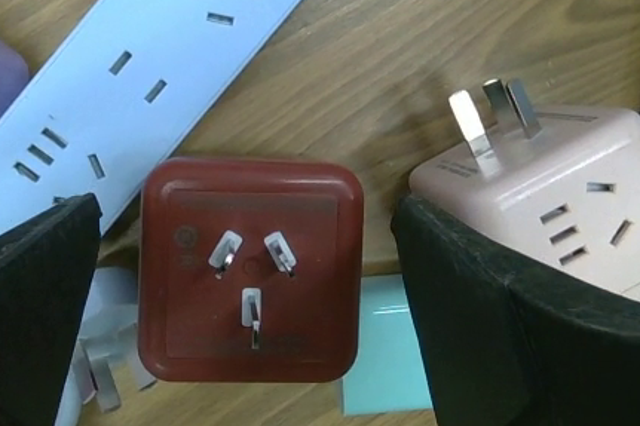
Q: Are you pointing at the plug seen at <565, 183> closely enough that the miss is under 50 millimetres?
A: Nope.
